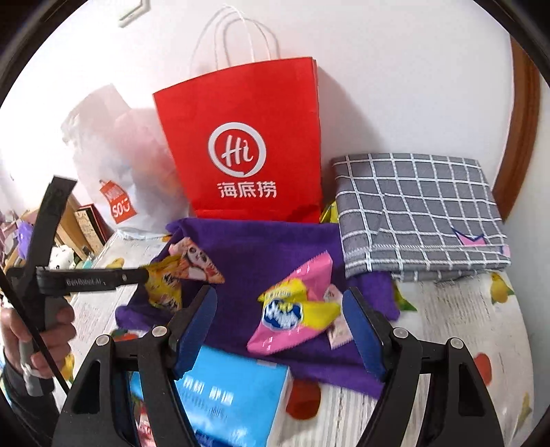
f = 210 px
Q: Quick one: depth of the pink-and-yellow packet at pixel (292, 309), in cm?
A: 18.5 centimeters
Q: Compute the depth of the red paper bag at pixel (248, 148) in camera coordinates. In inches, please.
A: 10.3 inches
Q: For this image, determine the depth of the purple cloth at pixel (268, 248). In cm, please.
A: 33.1 centimeters
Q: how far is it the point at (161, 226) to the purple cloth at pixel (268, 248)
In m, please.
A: 0.219 meters
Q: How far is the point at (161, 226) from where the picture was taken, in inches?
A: 14.4 inches
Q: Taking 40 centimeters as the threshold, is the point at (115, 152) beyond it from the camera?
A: no
